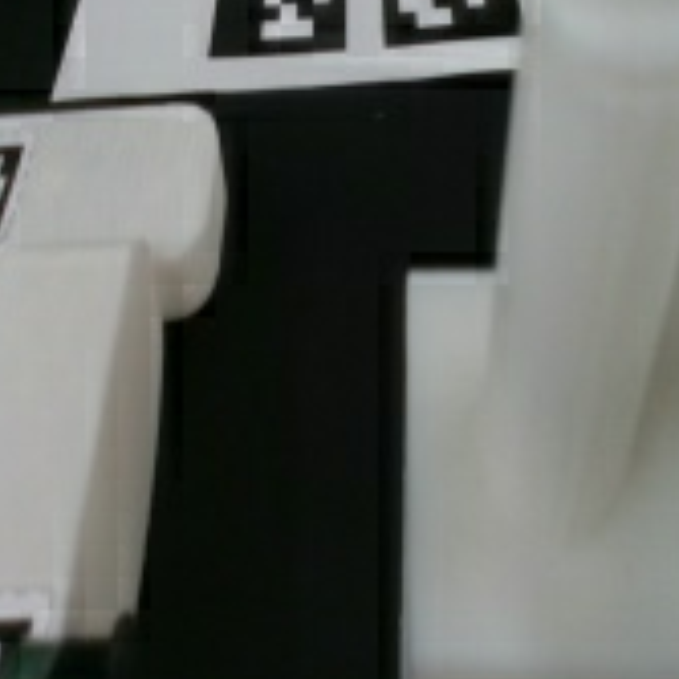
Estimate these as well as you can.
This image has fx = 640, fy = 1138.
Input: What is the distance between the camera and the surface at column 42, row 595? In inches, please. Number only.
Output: 4.4
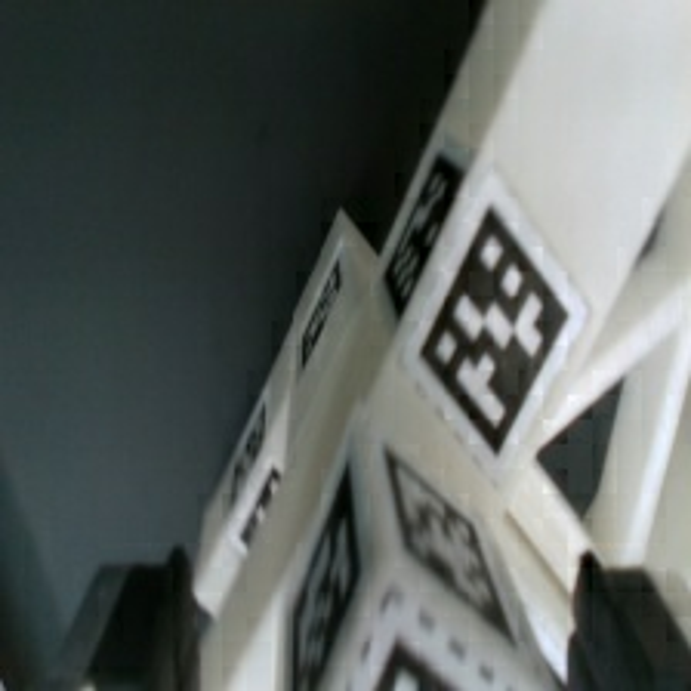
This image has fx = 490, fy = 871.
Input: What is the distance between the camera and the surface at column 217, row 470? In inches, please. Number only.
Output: 7.8
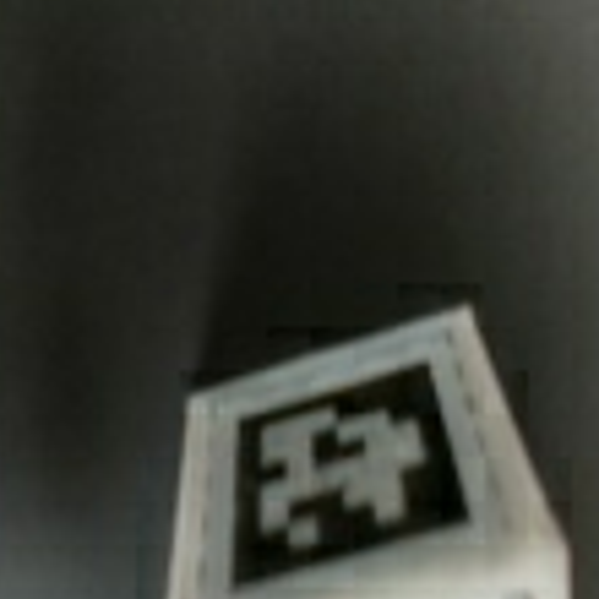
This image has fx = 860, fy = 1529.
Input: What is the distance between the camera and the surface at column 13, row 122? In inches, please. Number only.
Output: 3.4
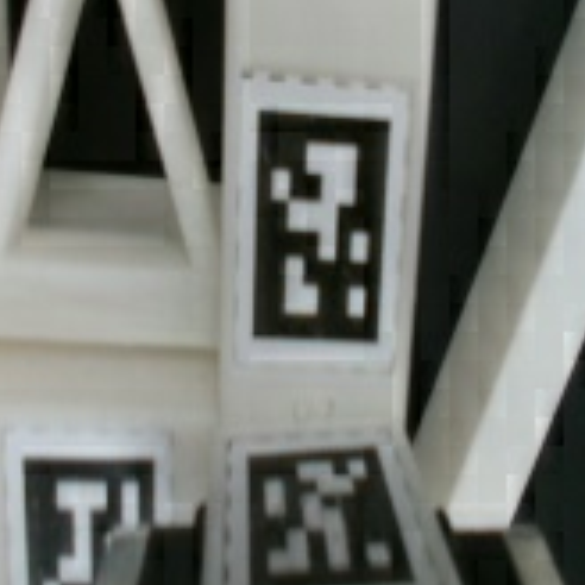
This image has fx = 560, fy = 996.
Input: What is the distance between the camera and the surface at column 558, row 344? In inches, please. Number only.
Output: 6.7
